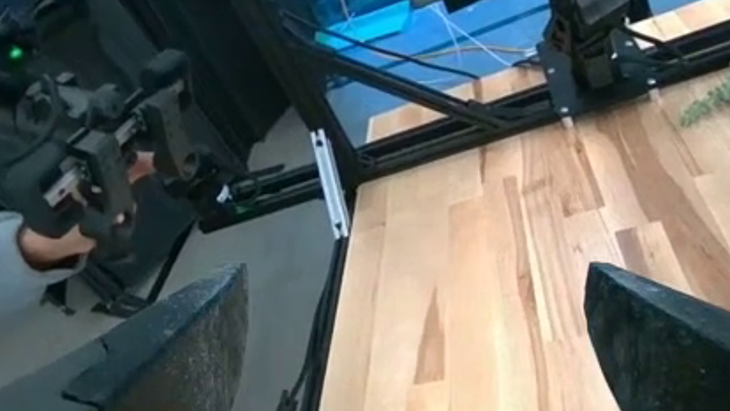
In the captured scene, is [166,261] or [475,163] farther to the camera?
[166,261]

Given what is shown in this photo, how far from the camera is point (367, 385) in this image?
572mm

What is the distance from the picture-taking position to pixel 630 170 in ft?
2.043

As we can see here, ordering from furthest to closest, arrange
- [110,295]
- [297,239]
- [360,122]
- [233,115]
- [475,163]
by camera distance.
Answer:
[233,115] > [110,295] > [297,239] > [360,122] > [475,163]

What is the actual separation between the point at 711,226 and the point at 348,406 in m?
0.384

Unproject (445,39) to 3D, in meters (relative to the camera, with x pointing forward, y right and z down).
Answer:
(3.052, 0.435, -0.898)

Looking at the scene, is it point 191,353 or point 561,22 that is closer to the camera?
point 191,353

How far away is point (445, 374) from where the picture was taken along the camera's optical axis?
1.770ft

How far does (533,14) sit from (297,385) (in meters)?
2.619

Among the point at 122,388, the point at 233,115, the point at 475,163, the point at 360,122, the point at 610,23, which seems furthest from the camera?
the point at 233,115

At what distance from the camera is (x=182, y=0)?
265.6 cm

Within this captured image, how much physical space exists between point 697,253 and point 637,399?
495 mm

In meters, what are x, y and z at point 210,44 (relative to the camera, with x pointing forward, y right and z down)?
(2.822, -0.768, -0.801)

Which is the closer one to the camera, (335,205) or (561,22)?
(561,22)

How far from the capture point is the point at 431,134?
830mm

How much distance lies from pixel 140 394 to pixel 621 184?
0.629 m

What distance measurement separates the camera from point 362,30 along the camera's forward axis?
3538 mm

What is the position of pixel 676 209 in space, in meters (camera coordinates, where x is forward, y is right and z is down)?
(0.557, 0.307, 0.003)

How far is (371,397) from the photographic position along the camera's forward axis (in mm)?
559

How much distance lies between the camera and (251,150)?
3124mm

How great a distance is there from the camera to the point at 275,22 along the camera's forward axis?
0.699 metres

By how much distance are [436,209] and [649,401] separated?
2.110 ft

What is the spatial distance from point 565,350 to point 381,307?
211mm
